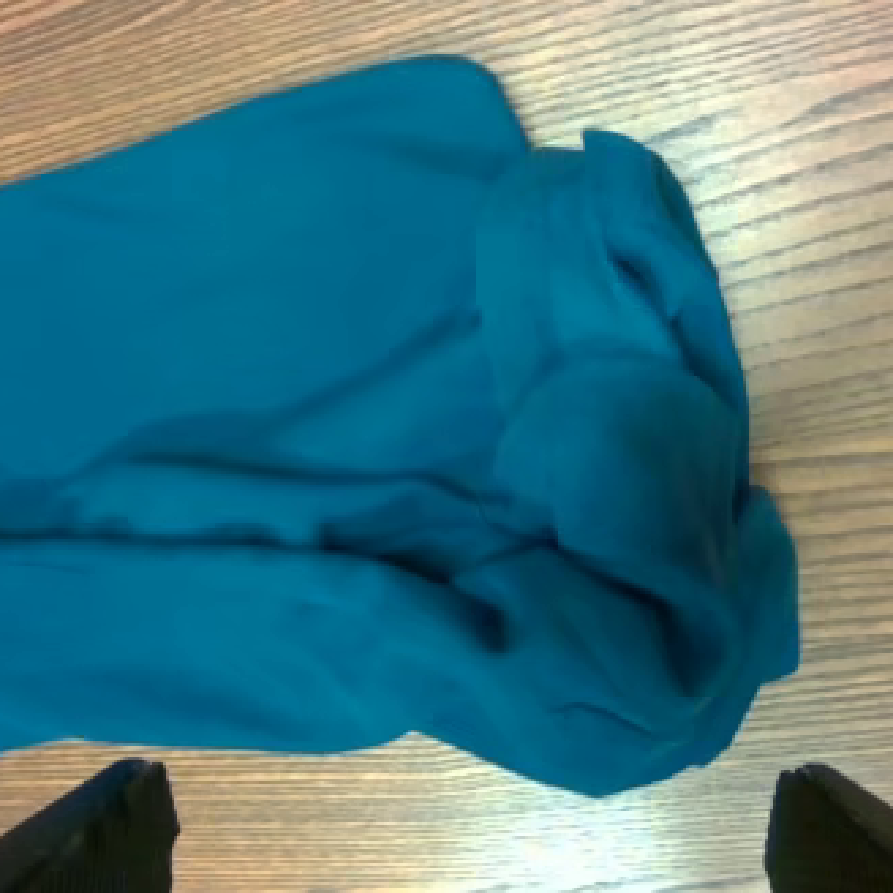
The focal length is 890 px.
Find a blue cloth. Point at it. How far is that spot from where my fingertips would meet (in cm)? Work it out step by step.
Where the fingertips would meet: pixel (466, 809), depth ≈ 9.5 cm
Blue cloth: pixel (219, 447), depth ≈ 35.7 cm
Ahead = object depth - fingertip depth = 35.7 - 9.5 = 26.2 cm
Right of the fingertips ≈ -10.0 cm
Down from the fingertips ≈ -5.0 cm
Distance = sqrt(ahead^2 + right^2 + down^2) = sqrt(26.2^2 + (-10.0)^2 + (-5.0)^2) = 28.5 cm
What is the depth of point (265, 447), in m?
0.351
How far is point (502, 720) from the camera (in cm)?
30.3
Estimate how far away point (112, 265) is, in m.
0.355
